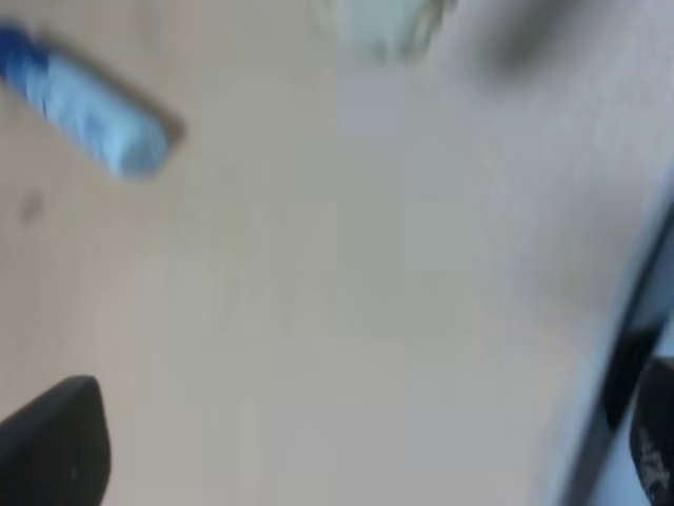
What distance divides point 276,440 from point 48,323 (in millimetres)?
184

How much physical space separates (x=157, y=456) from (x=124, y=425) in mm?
33

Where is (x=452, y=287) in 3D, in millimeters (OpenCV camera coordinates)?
(66, 21, 364)

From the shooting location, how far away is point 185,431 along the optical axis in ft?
1.46

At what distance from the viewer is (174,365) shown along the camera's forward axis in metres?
0.43

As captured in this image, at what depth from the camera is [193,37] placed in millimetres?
373

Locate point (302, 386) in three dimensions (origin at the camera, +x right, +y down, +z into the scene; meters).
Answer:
(-0.021, 0.086, 0.406)

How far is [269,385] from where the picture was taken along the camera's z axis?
413 millimetres

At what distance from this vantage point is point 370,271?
1.231 ft

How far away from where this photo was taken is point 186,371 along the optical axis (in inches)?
16.98

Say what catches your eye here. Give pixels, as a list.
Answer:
- loaf (383, 23)

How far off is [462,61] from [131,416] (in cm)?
32.8

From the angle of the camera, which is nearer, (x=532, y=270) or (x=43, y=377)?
(x=532, y=270)

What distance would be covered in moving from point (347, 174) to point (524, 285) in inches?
4.58

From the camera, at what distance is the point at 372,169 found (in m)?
0.36

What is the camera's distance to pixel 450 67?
0.34 m
